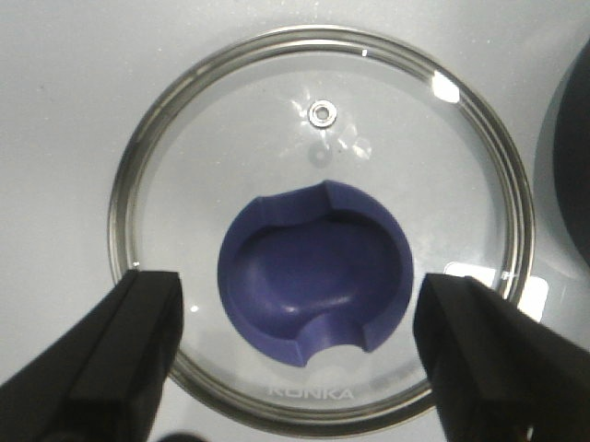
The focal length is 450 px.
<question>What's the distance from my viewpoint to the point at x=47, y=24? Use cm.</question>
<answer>about 19.0 centimetres</answer>
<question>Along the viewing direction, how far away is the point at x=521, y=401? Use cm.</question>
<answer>about 7.2 centimetres</answer>
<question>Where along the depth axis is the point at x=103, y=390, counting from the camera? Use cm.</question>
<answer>about 7.0 centimetres</answer>
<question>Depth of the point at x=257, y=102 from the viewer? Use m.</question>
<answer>about 0.190 metres</answer>
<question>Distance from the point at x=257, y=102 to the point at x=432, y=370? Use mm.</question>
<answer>about 130 millimetres</answer>
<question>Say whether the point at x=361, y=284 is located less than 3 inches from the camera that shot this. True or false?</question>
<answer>false</answer>
